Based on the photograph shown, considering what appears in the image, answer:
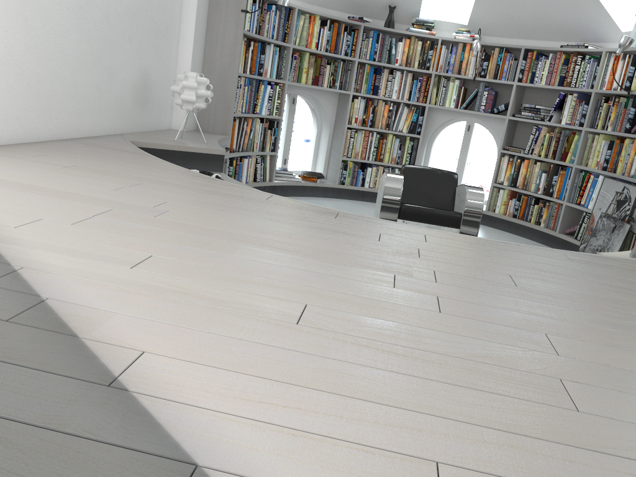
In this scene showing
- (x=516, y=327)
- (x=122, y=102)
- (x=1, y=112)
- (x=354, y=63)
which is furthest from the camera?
(x=354, y=63)

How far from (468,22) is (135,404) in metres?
6.51

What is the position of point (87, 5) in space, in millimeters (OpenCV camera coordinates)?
(-1426, -1340, 3404)

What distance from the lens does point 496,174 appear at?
6392 mm

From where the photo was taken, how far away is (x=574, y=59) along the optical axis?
5688 mm

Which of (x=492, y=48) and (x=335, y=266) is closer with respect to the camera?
(x=335, y=266)

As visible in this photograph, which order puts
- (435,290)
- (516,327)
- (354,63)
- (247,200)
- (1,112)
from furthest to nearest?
(354,63) > (1,112) > (247,200) > (435,290) > (516,327)

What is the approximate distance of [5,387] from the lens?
856 millimetres

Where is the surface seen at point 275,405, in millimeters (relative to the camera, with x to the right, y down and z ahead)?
(-71, 307, 922)

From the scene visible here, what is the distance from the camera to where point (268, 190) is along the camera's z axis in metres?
6.13

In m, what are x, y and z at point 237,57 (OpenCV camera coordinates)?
(-0.74, -1.50, 5.03)

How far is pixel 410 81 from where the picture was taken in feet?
21.6

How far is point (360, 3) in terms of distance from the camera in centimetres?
636

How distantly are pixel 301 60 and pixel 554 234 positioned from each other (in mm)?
3306

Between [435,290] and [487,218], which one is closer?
[435,290]

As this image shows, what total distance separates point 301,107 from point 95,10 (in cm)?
2317

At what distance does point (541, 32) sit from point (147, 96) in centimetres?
438

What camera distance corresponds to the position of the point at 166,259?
155 cm

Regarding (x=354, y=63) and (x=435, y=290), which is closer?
(x=435, y=290)

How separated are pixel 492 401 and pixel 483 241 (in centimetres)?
144

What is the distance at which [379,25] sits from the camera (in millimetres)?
6664

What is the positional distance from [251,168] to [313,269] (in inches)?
170

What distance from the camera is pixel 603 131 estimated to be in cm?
533
